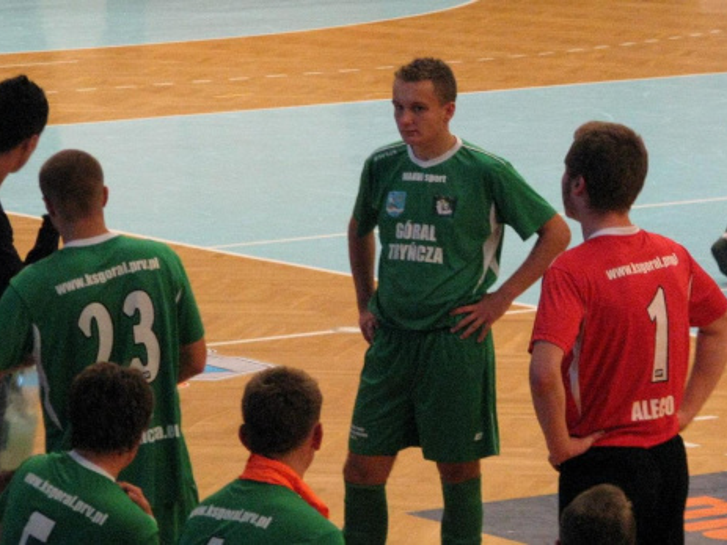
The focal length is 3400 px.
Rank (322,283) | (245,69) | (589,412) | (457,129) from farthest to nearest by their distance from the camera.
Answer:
(245,69)
(457,129)
(322,283)
(589,412)

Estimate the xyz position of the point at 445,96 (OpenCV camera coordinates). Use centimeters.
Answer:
(27, -58, 1123)

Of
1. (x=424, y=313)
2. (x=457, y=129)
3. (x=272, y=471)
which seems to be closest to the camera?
(x=272, y=471)

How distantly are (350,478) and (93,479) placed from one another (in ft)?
11.9

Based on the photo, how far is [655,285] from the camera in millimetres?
9053

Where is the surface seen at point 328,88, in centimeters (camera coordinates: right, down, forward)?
(-37, -197, 3637)

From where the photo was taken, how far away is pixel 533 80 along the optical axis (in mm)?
36983

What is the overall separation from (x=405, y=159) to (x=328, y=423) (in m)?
4.58

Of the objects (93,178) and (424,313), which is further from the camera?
(424,313)

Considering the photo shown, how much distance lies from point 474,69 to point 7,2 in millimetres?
17498

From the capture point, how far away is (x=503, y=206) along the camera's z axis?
36.7 ft

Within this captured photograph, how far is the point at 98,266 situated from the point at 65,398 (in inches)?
16.3

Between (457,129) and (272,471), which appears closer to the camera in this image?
(272,471)

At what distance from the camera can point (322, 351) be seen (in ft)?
59.7

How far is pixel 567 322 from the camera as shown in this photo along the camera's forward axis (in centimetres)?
879

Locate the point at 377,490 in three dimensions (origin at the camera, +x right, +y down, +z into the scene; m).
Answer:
(0.05, 0.73, 11.34)

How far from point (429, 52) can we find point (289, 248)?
55.9ft

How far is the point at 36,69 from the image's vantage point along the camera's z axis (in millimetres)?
39099

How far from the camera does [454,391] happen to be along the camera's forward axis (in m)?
11.1

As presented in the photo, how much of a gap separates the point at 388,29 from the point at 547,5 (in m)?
5.36

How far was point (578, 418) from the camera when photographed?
9.13 m

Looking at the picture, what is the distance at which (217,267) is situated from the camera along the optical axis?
22009 millimetres

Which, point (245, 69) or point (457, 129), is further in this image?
point (245, 69)
